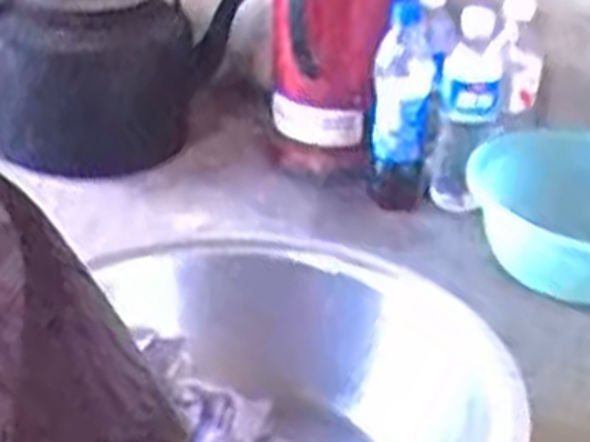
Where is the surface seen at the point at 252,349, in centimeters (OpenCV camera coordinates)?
(-3.8, 11.7, 110.3)

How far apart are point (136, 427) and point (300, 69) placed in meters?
0.968

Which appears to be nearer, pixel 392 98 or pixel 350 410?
pixel 350 410

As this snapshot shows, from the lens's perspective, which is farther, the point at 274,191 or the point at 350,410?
the point at 274,191

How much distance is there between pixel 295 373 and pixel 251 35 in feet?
1.923

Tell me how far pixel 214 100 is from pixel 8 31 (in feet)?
0.893

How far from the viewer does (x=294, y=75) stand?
4.560ft

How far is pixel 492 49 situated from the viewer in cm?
135.2

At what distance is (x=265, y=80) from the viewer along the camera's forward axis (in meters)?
1.530

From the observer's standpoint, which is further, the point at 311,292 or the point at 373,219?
the point at 373,219

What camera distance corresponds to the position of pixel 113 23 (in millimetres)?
1474

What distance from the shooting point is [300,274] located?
107.8 cm

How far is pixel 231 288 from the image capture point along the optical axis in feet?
3.636

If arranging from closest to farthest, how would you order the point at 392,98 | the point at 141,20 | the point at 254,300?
1. the point at 254,300
2. the point at 392,98
3. the point at 141,20

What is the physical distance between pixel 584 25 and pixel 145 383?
3.711 feet

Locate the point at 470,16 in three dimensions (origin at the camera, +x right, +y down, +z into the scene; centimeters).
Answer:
(19.2, -22.4, 132.6)

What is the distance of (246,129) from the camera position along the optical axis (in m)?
1.535

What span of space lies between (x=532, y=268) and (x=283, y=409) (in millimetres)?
346

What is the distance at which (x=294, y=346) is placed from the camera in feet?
3.544

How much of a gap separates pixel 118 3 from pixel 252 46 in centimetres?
17.6

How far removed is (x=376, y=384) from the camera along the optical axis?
3.393ft

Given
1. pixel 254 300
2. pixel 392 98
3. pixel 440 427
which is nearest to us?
pixel 440 427

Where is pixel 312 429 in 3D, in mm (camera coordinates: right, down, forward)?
(15, 178, 1034)
